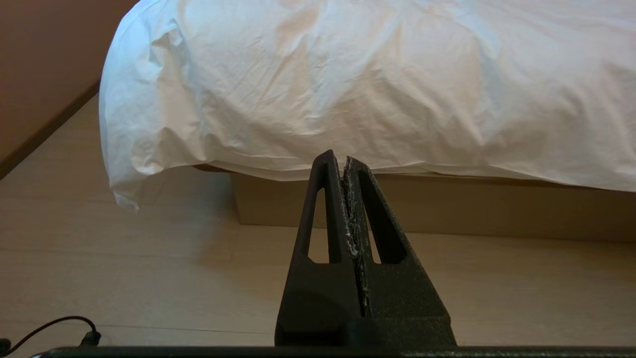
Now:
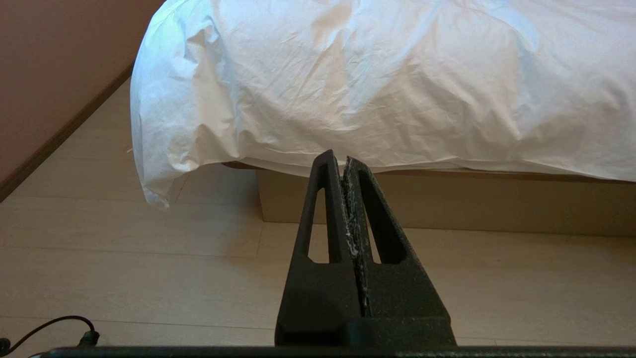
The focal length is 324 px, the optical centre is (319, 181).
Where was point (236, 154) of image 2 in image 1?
[203, 157]
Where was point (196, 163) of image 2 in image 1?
[160, 166]
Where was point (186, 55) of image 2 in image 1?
[150, 58]
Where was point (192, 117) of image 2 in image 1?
[156, 120]
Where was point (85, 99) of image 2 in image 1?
[66, 99]
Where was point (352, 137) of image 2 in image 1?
[317, 141]
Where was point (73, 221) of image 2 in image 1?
[47, 222]
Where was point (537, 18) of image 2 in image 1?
[500, 25]
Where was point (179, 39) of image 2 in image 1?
[145, 41]
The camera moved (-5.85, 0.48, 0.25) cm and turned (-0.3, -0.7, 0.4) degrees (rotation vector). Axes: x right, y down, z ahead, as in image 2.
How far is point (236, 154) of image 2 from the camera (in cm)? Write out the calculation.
In image 1: (203, 157)
Lens distortion: small
Without the rotation = (203, 157) rotated by (0.3, 0.7, -0.4) degrees = (207, 156)
Disparity in x = 207 − 236 = -29 px
Pixels from centre = 207 − 319 = -112 px
Depth = (focal length × move right − pixels from centre × move ahead) / disparity = (324 × (-5.85) − (-112) × 0.25) / (-29) = (-1895.4 − (-28)) / (-29) = -1867.4 / (-29) = 64.4 cm
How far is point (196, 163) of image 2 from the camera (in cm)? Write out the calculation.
In image 1: (160, 166)
Lens distortion: small
Without the rotation = (160, 166) rotated by (0.3, 0.7, -0.4) degrees = (165, 165)
Disparity in x = 165 − 196 = -31 px
Pixels from centre = 165 − 319 = -154 px
Depth = (focal length × move right − pixels from centre × move ahead) / disparity = (324 × (-5.85) − (-154) × 0.25) / (-31) = (-1895.4 − (-38.5)) / (-31) = -1856.9 / (-31) = 59.9 cm
